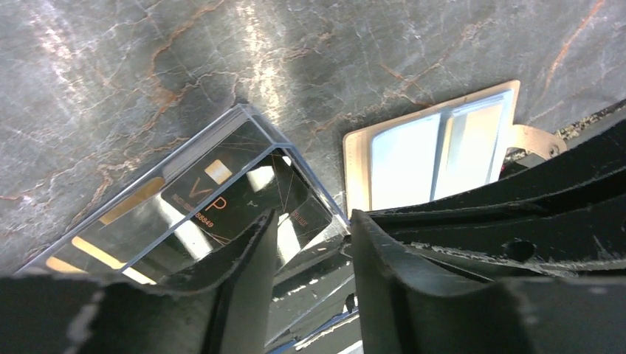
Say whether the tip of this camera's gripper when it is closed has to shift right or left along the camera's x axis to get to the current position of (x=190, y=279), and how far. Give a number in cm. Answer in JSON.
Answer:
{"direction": "left", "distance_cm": 2.7}

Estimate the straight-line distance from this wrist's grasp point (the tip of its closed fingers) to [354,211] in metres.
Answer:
0.019

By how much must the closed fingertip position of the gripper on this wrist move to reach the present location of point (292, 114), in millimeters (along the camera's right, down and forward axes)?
(-13, -55, 34)

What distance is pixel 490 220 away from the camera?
0.428 ft

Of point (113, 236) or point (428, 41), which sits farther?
point (428, 41)

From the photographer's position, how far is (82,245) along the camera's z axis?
0.524 feet

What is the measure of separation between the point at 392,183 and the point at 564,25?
18.4 centimetres

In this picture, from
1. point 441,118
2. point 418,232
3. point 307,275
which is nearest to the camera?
point 418,232

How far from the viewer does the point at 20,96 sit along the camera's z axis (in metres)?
0.128

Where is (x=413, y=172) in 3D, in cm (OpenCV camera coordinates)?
(7.0, -0.4, 23.7)

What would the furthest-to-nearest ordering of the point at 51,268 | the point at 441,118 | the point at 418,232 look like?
the point at 441,118 → the point at 51,268 → the point at 418,232

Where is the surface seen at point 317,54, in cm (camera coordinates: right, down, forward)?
(-0.1, -6.7, 17.3)

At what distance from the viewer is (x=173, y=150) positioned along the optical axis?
16.4 centimetres

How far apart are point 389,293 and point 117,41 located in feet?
0.476

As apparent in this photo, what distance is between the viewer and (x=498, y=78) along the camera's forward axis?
0.791 feet

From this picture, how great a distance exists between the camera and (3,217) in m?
0.146

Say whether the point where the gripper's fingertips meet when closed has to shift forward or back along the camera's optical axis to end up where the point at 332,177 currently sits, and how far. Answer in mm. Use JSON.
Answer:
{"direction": "forward", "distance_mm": 68}

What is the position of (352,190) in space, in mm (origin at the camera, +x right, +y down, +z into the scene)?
(24, 8, 224)

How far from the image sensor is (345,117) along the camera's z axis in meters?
0.199

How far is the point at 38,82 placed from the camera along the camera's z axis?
0.129 m

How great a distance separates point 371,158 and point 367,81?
48 millimetres

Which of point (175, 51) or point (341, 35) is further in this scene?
point (341, 35)

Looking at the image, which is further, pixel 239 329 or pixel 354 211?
pixel 354 211

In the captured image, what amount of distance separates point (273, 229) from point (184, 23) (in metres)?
0.100

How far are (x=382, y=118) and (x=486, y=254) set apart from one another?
117 millimetres

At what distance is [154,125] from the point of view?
0.155 metres

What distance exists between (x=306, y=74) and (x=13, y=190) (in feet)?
0.487
